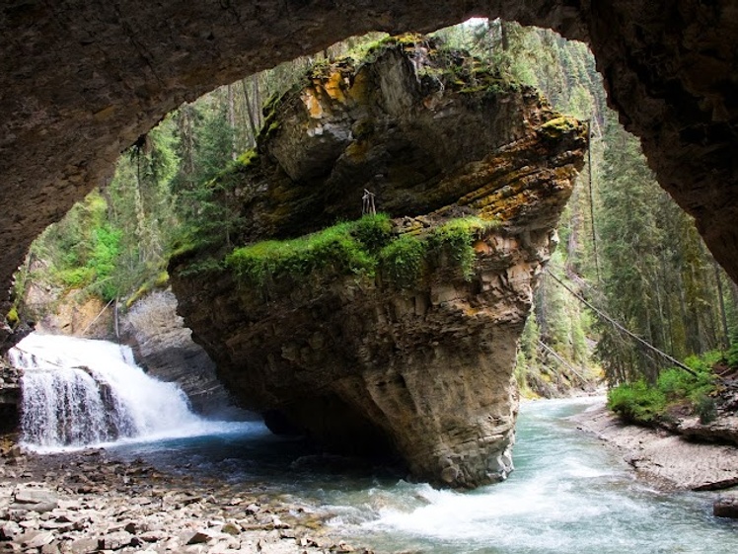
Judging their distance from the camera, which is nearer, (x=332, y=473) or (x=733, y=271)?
(x=733, y=271)

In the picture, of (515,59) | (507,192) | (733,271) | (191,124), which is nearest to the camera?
(733,271)

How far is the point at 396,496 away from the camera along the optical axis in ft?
38.0

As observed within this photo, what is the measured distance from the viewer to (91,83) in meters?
4.79

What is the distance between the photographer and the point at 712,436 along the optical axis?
45.1ft

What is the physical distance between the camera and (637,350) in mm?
24469

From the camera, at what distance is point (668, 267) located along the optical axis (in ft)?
83.1

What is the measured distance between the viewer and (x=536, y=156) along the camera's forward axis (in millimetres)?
12648

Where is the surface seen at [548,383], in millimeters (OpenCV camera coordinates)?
(12331, 7337, 37562)

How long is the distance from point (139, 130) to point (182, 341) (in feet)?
68.3

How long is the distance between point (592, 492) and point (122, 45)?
12.0 meters

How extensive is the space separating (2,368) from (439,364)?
15898 millimetres

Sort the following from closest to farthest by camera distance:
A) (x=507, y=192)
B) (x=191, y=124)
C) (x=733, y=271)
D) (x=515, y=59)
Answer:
(x=733, y=271) < (x=507, y=192) < (x=515, y=59) < (x=191, y=124)

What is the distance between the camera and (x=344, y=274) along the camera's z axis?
41.7 ft

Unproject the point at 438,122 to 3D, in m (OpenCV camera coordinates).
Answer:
(1.66, -3.68, 13.04)

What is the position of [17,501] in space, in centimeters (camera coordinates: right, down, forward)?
(-630, 401, 977)

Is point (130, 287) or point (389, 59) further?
point (130, 287)

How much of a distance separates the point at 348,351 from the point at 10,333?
7421 mm

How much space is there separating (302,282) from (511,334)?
5.19m

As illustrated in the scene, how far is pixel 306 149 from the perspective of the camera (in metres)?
14.7

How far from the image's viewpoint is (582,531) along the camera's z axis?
30.9ft

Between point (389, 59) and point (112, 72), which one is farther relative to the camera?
point (389, 59)

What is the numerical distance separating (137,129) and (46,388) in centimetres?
1812
